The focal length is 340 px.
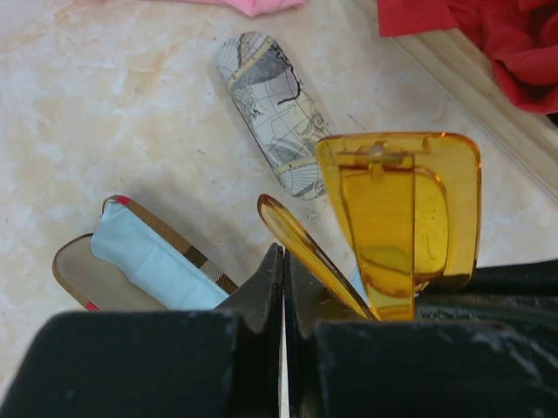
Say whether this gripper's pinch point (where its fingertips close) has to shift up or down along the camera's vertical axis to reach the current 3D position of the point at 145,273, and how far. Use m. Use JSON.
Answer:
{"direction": "down", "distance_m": 0.035}

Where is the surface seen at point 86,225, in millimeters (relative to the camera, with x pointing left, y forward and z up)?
(178, 305, -14)

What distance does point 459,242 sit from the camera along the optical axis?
10.0 cm

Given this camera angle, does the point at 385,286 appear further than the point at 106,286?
No

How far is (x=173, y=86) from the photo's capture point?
1.046 ft

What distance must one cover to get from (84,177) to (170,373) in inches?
12.91

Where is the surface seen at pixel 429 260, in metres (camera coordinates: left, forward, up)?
(-0.047, 0.110, -0.017)

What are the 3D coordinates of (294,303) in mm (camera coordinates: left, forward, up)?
(-3, 84, -23)

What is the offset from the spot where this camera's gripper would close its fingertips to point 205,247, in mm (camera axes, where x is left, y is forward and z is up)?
(73, 164, -16)

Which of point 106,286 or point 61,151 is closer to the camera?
point 106,286

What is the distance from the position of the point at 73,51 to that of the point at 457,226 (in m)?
0.36

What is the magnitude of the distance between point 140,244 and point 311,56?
0.24 meters

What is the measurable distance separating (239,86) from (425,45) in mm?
177

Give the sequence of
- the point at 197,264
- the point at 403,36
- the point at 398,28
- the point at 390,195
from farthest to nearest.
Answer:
the point at 403,36 > the point at 398,28 > the point at 197,264 > the point at 390,195

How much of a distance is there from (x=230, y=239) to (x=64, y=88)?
206 millimetres

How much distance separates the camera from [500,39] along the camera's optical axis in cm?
29.2

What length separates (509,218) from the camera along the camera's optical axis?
34.1 centimetres

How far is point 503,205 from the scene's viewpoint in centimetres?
34.2

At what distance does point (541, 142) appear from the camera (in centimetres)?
30.2

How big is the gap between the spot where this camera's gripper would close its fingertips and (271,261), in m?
0.03

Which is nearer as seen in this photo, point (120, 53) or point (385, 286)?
point (385, 286)

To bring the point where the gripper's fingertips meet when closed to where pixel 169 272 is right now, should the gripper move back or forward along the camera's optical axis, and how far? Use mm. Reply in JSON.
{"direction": "forward", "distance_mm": 139}

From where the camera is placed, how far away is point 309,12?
33.5cm

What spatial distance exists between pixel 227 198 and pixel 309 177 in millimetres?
81

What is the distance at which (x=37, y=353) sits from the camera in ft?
0.10

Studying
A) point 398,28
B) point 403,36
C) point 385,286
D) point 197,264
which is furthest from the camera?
point 403,36

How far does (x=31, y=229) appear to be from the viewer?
11.83 inches
